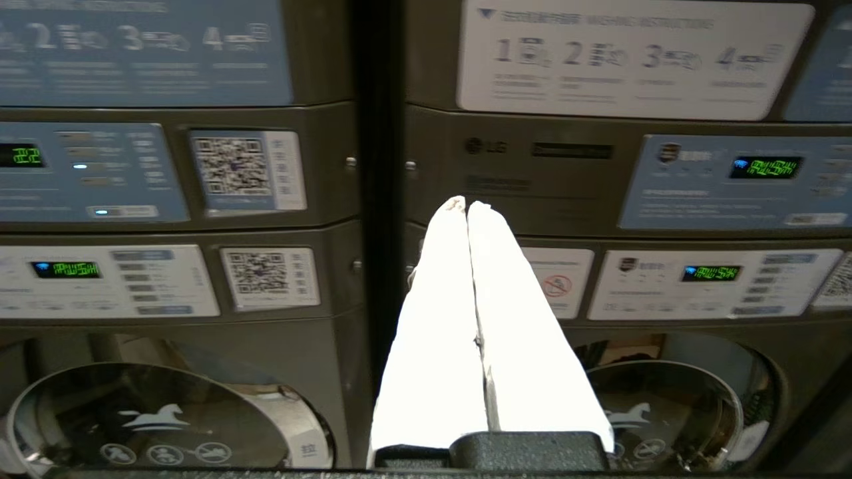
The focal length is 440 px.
> Compared to 200 mm, is the QR label at column 270, row 271 wider?
nope
> Is the QR code sticker at column 231, row 157 more than 100 mm wide, edge to edge?
nope
> Which is farther away in this picture, the QR code sticker at column 231, row 157 or the QR label at column 270, row 271?
QR label
